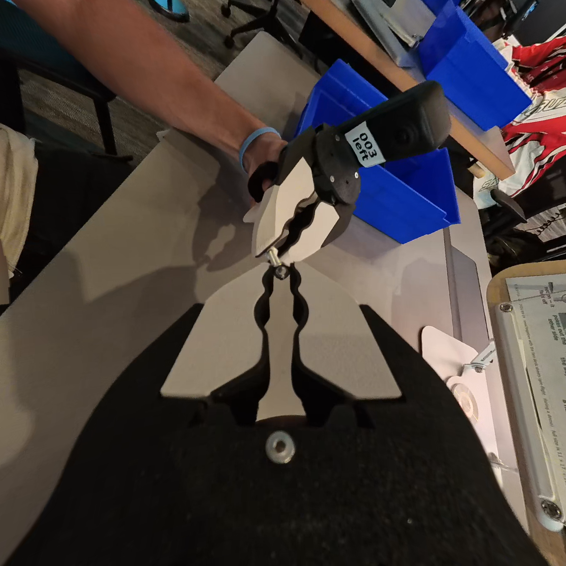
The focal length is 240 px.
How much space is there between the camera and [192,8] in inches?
63.28

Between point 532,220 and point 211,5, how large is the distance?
12.541 ft

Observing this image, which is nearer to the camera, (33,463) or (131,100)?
(33,463)

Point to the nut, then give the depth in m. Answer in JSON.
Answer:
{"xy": [280, 272], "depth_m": 0.155}

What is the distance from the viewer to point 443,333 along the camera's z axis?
0.430 meters

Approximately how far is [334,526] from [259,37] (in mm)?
739

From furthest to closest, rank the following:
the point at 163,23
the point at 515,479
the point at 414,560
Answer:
the point at 163,23, the point at 515,479, the point at 414,560

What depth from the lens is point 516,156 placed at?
102.3cm

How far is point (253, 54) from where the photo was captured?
475 mm

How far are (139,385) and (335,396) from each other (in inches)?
2.11

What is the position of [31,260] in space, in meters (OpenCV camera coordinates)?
(-0.343, -0.030, 0.324)

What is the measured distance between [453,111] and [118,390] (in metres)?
0.874

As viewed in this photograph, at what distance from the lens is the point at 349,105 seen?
0.458 meters

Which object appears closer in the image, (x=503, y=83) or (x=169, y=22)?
(x=503, y=83)

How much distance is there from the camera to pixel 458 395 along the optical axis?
0.377 m

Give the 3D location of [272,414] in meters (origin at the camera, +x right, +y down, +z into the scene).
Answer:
(-0.011, 0.140, 0.254)

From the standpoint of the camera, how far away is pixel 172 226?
0.278 meters

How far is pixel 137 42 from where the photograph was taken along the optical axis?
0.271m
